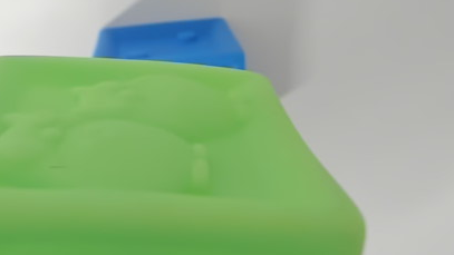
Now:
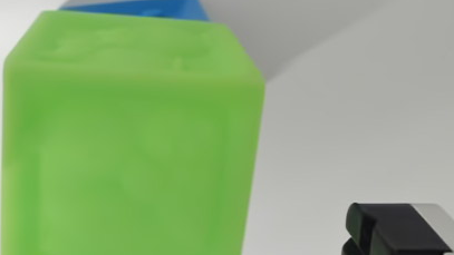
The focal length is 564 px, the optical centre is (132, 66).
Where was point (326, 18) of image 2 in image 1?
[338, 38]
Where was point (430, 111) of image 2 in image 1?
[429, 120]
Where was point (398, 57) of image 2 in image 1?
[402, 72]
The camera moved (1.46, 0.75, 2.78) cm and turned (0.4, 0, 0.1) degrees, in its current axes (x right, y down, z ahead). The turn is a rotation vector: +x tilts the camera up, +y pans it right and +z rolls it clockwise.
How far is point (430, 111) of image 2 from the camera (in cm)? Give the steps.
Match in image 1: (429, 120)
Lens distortion: small
Without the rotation = (429, 120) rotated by (-0.4, 0, -0.1) degrees = (429, 123)
Parallax in y = 123 − 111 = 12 px
Pixels from centre = 123 − 66 = 57 px
Depth = (focal length × move down − pixels from centre × move ahead) ÷ parallax = (564 × 0.75 − 57 × 2.78) ÷ 12 = (423 − 158.46) ÷ 12 = 264.54 ÷ 12 = 22.0 cm
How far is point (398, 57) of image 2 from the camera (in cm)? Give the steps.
Match in image 1: (402, 72)
Lens distortion: small
Without the rotation = (402, 72) rotated by (-0.4, 0, -0.1) degrees = (402, 75)
Parallax in y = 75 − 57 = 18 px
Pixels from centre = 75 − 66 = 9 px
Depth = (focal length × move down − pixels from centre × move ahead) ÷ parallax = (564 × 0.75 − 9 × 2.78) ÷ 18 = (423 − 25.02) ÷ 18 = 397.98 ÷ 18 = 22.1 cm
